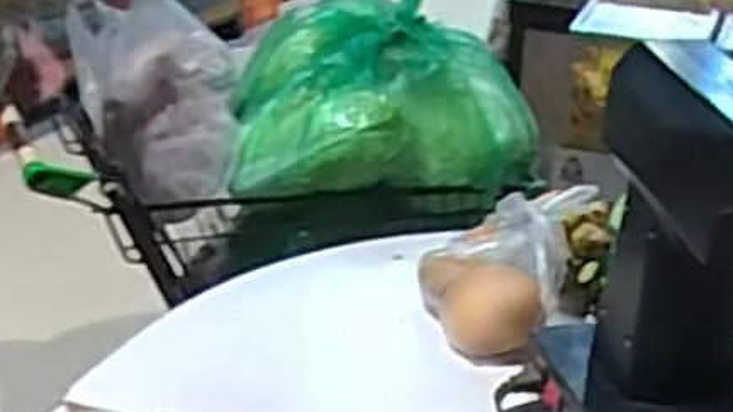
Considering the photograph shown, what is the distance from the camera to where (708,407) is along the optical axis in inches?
37.49

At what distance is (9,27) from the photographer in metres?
1.422

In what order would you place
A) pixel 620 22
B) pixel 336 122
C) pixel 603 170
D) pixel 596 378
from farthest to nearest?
pixel 603 170
pixel 620 22
pixel 336 122
pixel 596 378

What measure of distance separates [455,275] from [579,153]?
5.594 feet

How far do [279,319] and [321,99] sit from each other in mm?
363

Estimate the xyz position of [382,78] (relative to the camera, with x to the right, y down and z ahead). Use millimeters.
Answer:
(23, -174, 1550)

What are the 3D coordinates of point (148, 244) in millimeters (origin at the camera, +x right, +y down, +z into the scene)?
(-291, 53, 1552)

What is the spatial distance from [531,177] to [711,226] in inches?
36.14

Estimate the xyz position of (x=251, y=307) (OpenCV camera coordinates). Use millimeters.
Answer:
(-125, 112, 1255)

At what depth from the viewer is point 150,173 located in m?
1.550

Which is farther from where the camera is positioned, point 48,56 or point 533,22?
point 533,22

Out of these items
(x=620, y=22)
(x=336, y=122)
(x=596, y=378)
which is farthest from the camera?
(x=620, y=22)

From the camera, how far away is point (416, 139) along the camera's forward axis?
5.091 feet

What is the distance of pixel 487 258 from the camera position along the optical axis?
118.5 cm

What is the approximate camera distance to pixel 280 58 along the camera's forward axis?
61.90 inches

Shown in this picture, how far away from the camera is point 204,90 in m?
1.538

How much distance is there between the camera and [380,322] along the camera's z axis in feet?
4.129

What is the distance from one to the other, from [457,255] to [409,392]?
0.159 metres

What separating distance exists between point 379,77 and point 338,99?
0.082 meters

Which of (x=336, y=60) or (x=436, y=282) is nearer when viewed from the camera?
(x=436, y=282)

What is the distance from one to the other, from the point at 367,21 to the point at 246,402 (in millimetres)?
637

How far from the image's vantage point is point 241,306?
125.5 cm
